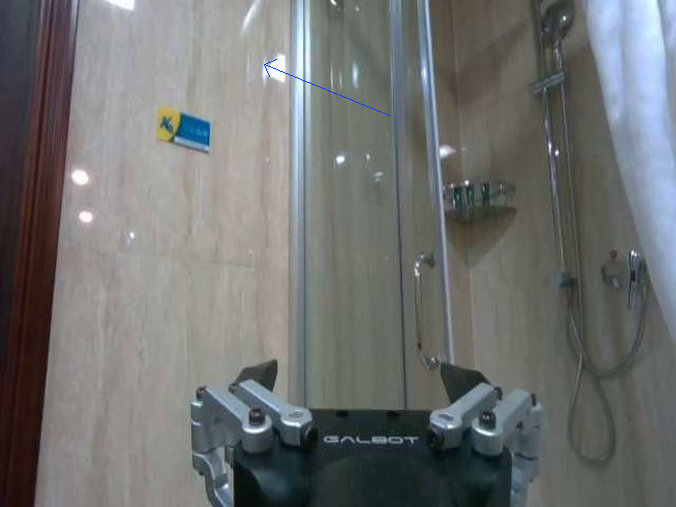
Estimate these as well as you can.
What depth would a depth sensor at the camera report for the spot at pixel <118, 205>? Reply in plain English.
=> 28.2in.
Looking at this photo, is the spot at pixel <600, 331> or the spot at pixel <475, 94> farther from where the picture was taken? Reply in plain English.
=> Probably the spot at pixel <475, 94>.
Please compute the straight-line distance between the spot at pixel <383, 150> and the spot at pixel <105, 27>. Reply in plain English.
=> Best guess: 25.2in.
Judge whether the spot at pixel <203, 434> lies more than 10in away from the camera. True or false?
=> False.
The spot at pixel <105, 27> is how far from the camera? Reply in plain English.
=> 29.1in.
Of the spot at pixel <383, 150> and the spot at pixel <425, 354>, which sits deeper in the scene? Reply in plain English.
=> That's the spot at pixel <383, 150>.
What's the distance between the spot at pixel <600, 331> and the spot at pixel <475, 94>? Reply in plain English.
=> About 33.0in apart.
